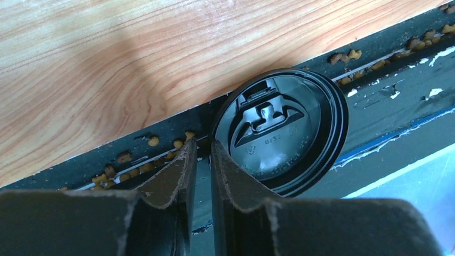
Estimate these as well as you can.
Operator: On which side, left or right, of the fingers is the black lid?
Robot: right
